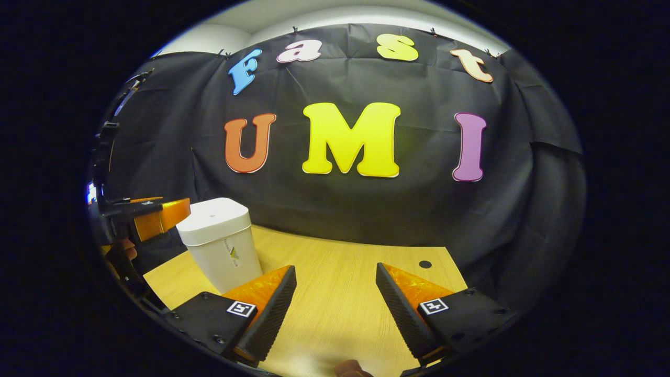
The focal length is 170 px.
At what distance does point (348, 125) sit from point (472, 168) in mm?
543

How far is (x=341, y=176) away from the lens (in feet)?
2.087

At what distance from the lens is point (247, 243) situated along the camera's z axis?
0.390 m

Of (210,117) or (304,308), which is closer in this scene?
(304,308)

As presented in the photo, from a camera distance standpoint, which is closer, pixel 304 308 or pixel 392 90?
pixel 304 308

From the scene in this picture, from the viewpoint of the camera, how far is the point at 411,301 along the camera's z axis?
7.5cm

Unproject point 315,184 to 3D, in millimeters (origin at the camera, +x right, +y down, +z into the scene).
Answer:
(-80, -42, 668)

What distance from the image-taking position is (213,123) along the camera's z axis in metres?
0.709

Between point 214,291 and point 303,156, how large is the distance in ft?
2.204

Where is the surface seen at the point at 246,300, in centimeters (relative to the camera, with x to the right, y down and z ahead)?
(-5.7, 7.7, 7.4)

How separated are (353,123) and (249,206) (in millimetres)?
662

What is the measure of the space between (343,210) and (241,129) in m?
0.684

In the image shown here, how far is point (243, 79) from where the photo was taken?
626 mm

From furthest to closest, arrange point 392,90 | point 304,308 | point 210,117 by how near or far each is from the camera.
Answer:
point 210,117 → point 392,90 → point 304,308

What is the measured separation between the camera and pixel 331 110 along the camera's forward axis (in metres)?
0.574

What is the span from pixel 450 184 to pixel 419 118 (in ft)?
1.044

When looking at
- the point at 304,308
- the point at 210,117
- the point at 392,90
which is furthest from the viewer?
the point at 210,117

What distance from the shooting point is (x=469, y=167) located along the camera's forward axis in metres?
0.514

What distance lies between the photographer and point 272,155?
0.690 m

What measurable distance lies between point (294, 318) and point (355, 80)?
0.944 meters

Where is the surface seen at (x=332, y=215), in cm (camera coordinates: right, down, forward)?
(-1.6, 10.6, 70.2)

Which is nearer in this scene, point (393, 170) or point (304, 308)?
point (304, 308)

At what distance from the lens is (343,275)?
52.7 cm
